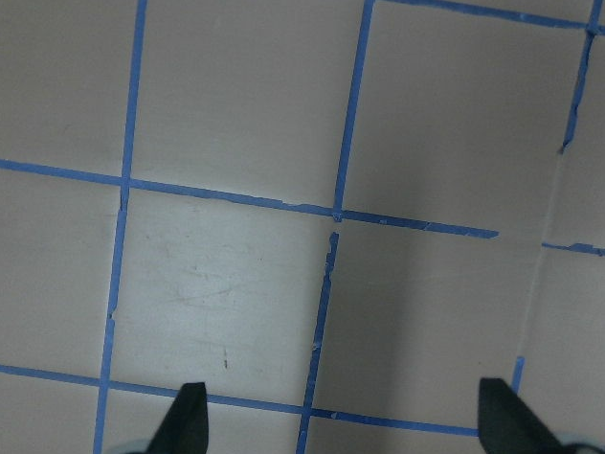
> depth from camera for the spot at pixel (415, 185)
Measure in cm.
50.0 cm.
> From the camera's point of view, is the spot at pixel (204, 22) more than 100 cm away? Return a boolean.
False
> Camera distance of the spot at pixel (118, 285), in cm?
51.2 cm.
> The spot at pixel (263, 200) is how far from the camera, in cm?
50.1 cm.
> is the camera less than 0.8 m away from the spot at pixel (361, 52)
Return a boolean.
True
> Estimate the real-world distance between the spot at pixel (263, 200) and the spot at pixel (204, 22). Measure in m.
0.202 m.
